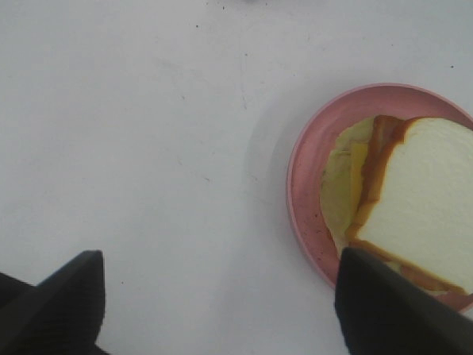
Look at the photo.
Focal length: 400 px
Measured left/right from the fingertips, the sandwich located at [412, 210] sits 0.159 m to the right.
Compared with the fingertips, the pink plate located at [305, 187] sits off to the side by 0.082 m to the right.
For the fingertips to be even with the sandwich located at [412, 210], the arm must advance 0.187 m.
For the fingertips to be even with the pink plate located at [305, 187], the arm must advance 0.233 m.
